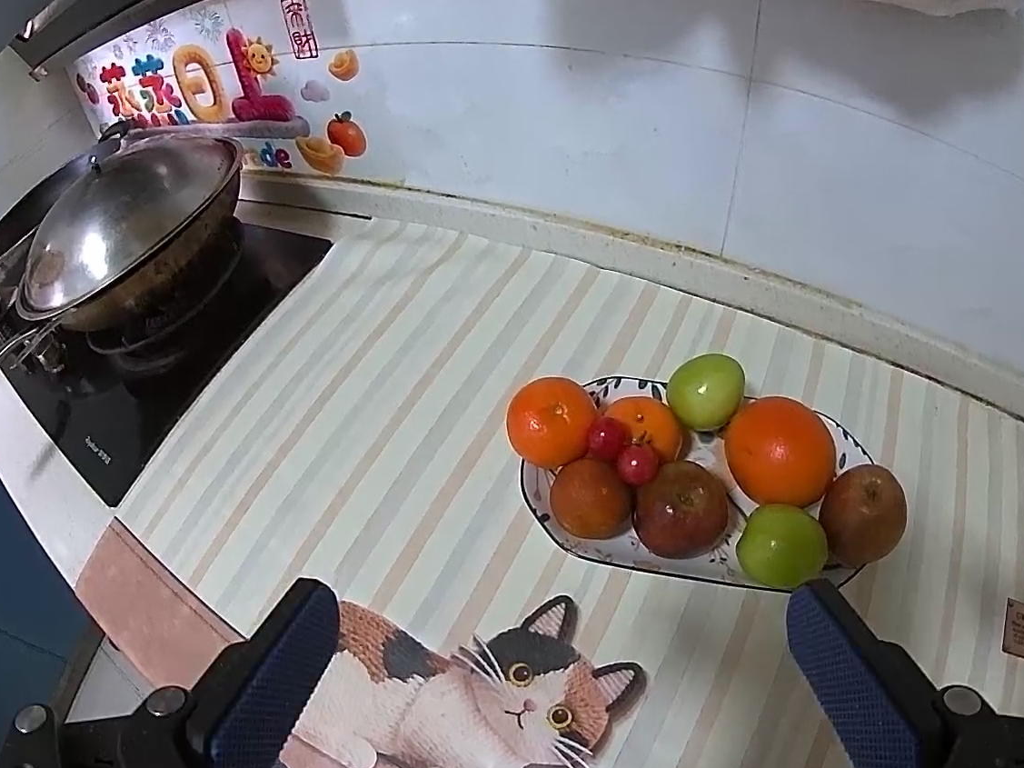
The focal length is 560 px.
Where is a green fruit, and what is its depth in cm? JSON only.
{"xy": [780, 548], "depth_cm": 32.3}
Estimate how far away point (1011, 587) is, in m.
0.34
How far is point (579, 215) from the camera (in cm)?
54.1
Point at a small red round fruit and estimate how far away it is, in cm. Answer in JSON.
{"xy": [639, 462], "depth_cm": 35.9}
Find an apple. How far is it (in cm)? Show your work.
Position in the image: (680, 519)
Endpoints: (682, 461), (682, 557)
Size in pixels = 557 - 461 = 96 px
Actual size ≈ 6.3 cm
Distance from the camera = focal length * actual size / size in pixels = 560 * 6.3 / 96 = 36.8 cm
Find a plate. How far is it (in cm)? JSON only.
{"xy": [704, 445], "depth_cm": 43.1}
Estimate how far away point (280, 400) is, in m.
0.49
